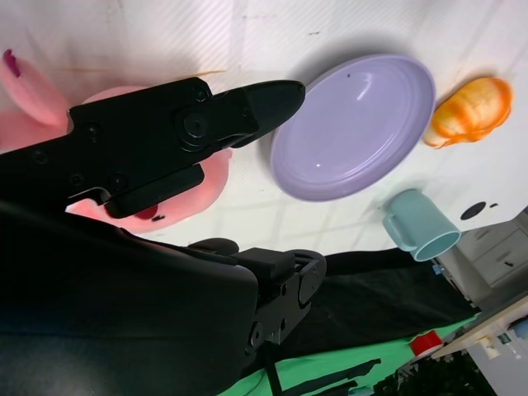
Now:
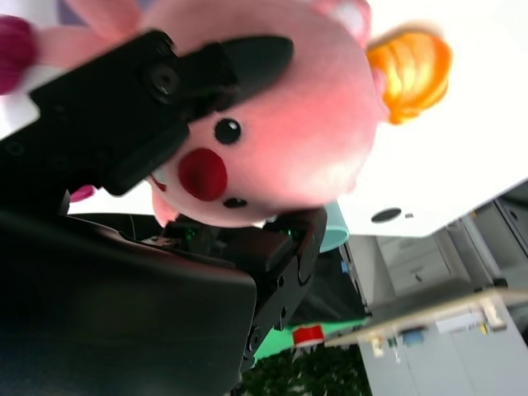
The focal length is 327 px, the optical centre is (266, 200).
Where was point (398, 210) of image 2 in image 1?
[484, 203]
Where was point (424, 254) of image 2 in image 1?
[505, 238]
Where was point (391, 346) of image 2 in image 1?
[504, 342]
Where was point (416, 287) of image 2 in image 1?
[509, 273]
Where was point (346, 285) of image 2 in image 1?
[446, 286]
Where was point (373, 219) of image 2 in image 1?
[462, 218]
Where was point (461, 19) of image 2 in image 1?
[506, 59]
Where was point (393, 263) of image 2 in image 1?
[475, 256]
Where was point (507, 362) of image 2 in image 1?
out of view
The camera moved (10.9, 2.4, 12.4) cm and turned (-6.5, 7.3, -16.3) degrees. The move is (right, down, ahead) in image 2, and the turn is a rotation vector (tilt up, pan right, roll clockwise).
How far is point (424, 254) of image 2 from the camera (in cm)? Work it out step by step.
Match in image 1: (505, 238)
Lens distortion: small
Corrected for the turn = (505, 238) rotated by (6.5, -7.3, 16.3) degrees = (431, 254)
Shift in x = 431 - 424 = 7 px, too small to triangulate
Estimated depth: about 179.1 cm
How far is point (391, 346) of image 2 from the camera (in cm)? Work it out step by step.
Match in image 1: (504, 342)
Lens distortion: small
Corrected for the turn = (504, 342) rotated by (6.5, -7.3, 16.3) degrees = (399, 340)
Shift in x = 399 - 391 = 8 px, too small to triangulate
Estimated depth: about 223.9 cm
